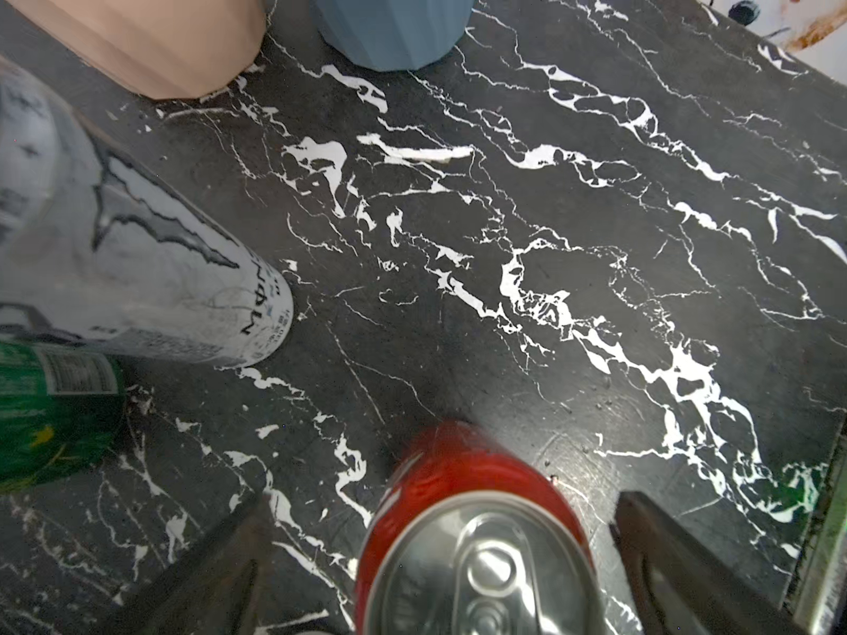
the green can located at <39, 400> depth value: 143 mm.
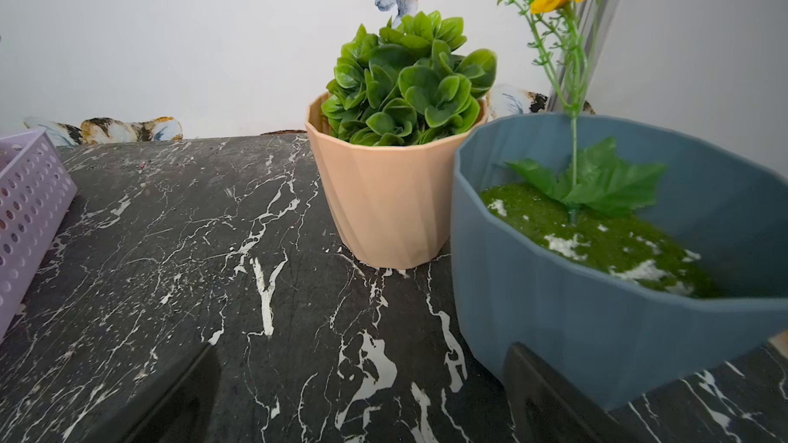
the peach pot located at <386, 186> depth value: 186 mm.
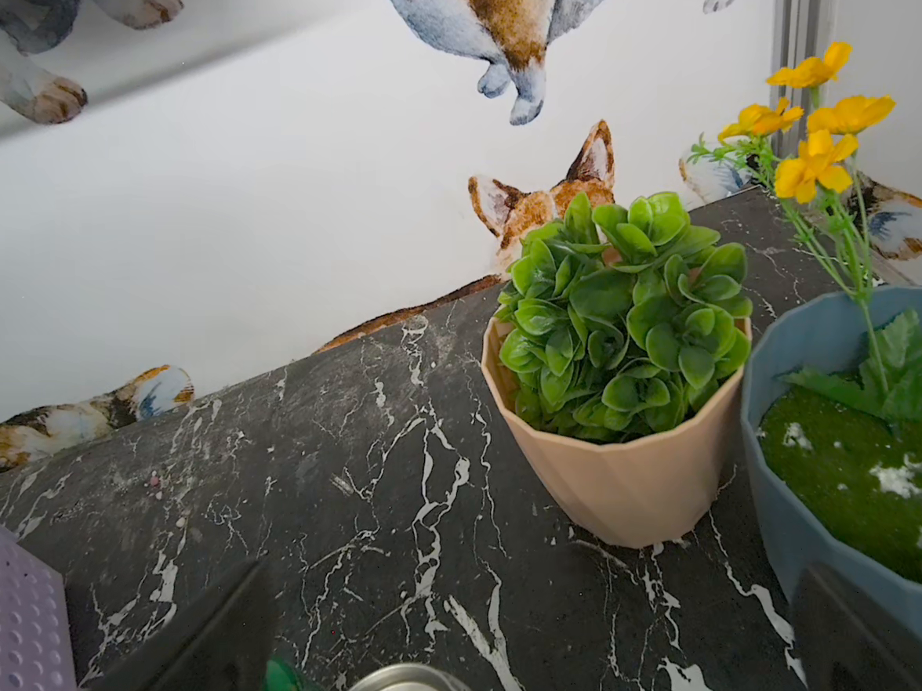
the potted plant located at <616, 339> depth value: 245 mm.
